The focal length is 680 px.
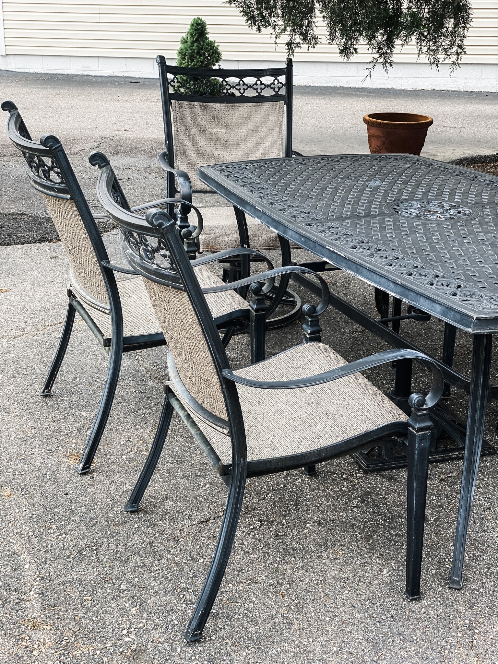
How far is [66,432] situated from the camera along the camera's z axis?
2.66m

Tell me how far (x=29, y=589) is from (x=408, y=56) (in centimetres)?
1364

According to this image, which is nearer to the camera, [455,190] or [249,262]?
[455,190]

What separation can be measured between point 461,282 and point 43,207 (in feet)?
15.2

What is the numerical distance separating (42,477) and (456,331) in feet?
6.96

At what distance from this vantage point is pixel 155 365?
3.21m

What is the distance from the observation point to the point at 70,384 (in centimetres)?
302

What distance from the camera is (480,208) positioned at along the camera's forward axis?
2.52 m

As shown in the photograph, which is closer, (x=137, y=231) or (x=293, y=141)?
(x=137, y=231)

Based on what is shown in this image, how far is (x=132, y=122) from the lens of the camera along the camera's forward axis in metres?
9.59

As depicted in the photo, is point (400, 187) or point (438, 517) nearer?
point (438, 517)

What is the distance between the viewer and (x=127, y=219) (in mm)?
1490

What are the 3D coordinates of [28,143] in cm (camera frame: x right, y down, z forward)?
(-70, -59, 216)

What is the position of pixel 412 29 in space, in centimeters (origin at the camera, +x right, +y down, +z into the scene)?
(118, -219, 496)

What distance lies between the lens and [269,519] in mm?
2197

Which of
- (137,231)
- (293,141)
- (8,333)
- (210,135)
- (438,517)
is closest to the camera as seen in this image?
(137,231)

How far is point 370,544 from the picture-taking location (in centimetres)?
208

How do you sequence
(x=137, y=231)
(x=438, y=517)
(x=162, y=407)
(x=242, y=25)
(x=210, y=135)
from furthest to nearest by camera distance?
(x=242, y=25), (x=210, y=135), (x=162, y=407), (x=438, y=517), (x=137, y=231)

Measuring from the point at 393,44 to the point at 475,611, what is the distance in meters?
4.76

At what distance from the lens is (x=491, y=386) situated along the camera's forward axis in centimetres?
262

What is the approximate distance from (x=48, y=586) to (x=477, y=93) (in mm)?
13606

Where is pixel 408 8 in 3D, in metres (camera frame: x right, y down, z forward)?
(1.17, -2.36, 5.00)

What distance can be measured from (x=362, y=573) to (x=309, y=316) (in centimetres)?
81
